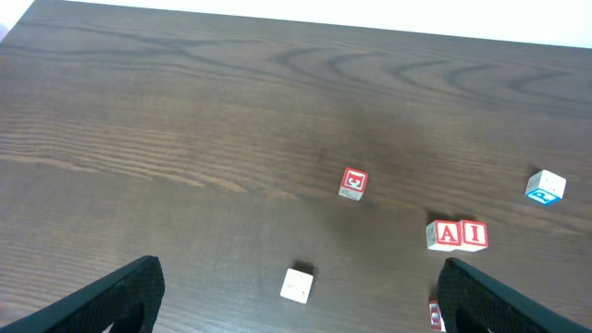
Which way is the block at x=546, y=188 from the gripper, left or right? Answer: My answer: right.
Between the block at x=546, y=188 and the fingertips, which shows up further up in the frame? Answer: In the frame, the block at x=546, y=188 appears further up.
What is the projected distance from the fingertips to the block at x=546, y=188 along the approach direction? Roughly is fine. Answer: 26 centimeters along the approach axis.
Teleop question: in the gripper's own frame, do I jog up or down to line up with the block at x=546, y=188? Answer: It's down in the gripper's frame.
